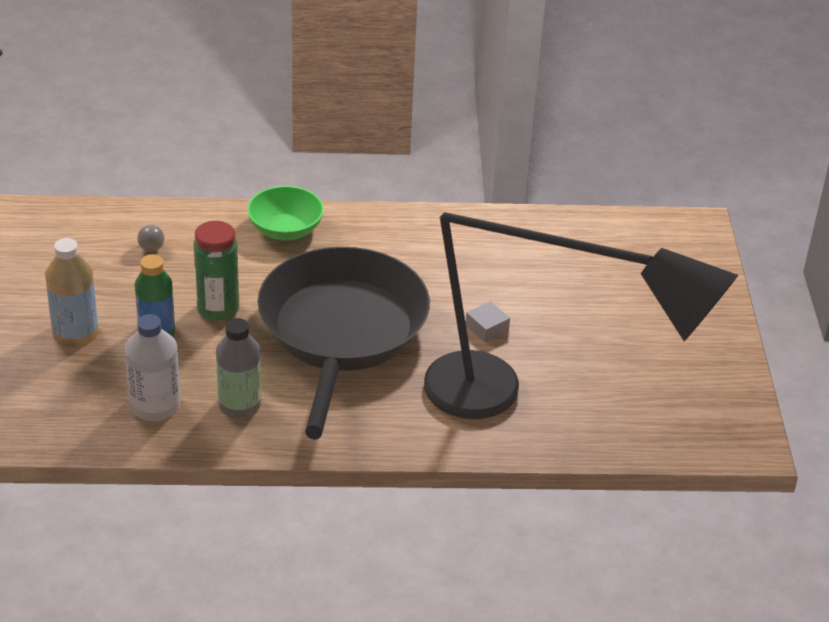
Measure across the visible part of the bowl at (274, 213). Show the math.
Physical span ≈ 11.1 cm
Endpoints: (248, 213), (322, 213)
Span in the image = 322 - 248 = 74 px
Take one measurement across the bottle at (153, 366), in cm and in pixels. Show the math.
Physical span ≈ 6.6 cm
Endpoints: (126, 369), (178, 365)
Span in the image = sqrt((178 - 126)^2 + (369 - 365)^2) = 52 px
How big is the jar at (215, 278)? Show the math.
Physical span ≈ 14.4 cm
Endpoints: (214, 220), (217, 320)
Span in the image = sqrt((217 - 214)^2 + (320 - 220)^2) = 100 px
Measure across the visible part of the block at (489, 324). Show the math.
Physical span ≈ 5.1 cm
Endpoints: (480, 305), (495, 337)
Span in the image = sqrt((495 - 480)^2 + (337 - 305)^2) = 35 px
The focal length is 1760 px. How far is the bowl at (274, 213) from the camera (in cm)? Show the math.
Depth = focal length * physical span / span in the image = 1760 * 11.1 / 74 = 264.0 cm
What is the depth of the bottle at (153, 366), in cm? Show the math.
Depth = focal length * physical span / span in the image = 1760 * 6.6 / 52 = 223.4 cm
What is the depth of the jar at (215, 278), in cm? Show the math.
Depth = focal length * physical span / span in the image = 1760 * 14.4 / 100 = 253.4 cm
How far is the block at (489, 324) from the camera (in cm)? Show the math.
Depth = focal length * physical span / span in the image = 1760 * 5.1 / 35 = 256.5 cm
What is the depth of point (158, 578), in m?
3.159
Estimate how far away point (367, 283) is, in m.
2.537
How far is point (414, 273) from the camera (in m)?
2.495
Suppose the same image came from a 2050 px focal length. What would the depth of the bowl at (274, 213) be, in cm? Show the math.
Depth = focal length * physical span / span in the image = 2050 * 11.1 / 74 = 307.5 cm
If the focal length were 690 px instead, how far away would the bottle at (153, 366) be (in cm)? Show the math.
Depth = focal length * physical span / span in the image = 690 * 6.6 / 52 = 87.6 cm
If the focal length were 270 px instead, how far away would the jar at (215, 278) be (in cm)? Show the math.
Depth = focal length * physical span / span in the image = 270 * 14.4 / 100 = 38.9 cm
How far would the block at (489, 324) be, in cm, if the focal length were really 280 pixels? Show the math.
Depth = focal length * physical span / span in the image = 280 * 5.1 / 35 = 40.8 cm
